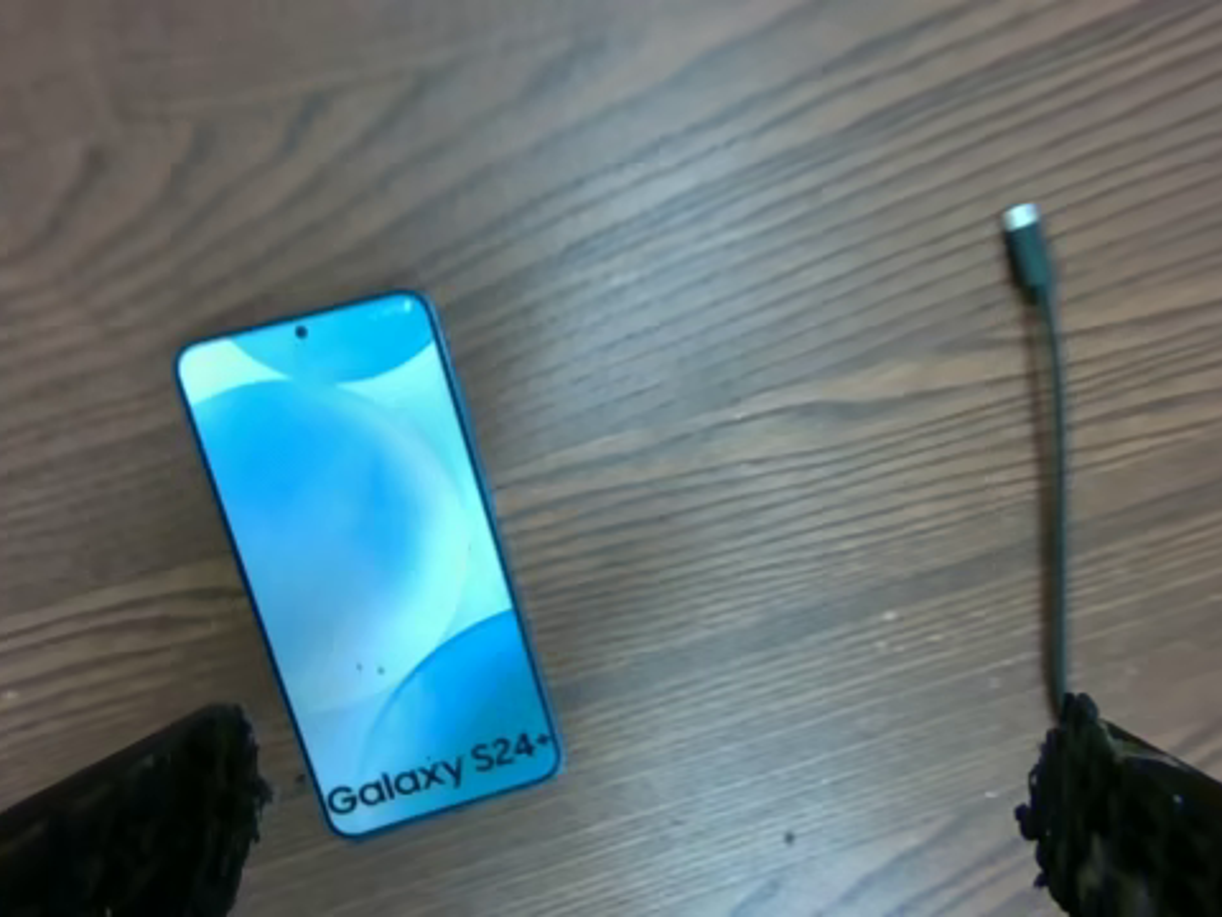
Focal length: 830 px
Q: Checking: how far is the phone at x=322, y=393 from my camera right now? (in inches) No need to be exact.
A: The camera is 9in from the phone at x=322, y=393.
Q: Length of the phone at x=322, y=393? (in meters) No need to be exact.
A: I'd guess 0.15m.
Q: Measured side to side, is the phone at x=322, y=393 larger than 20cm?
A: no
